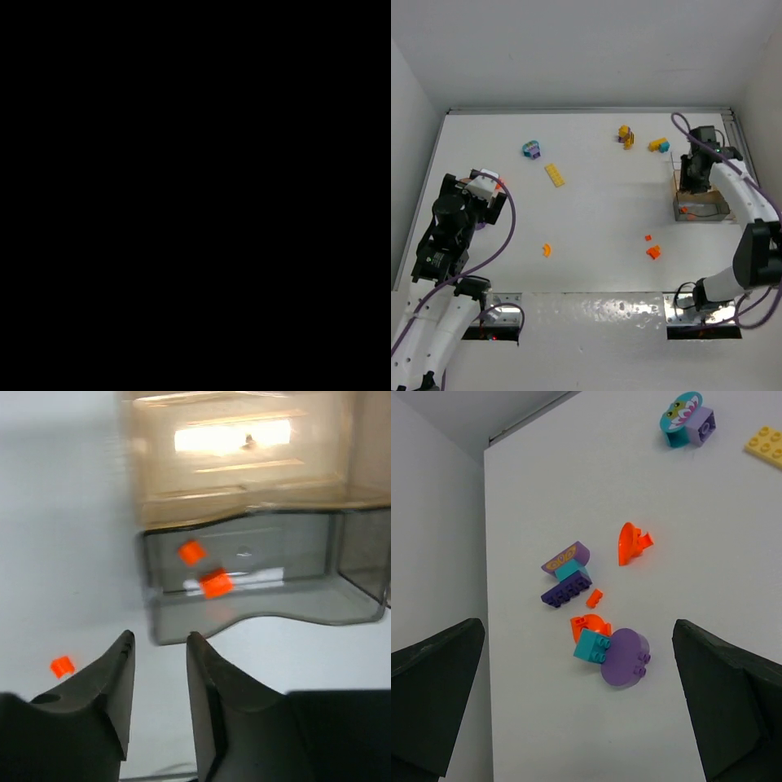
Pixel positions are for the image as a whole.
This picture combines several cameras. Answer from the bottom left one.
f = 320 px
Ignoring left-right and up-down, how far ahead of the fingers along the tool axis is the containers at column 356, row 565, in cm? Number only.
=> 8.8
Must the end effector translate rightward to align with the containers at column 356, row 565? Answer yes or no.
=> Yes
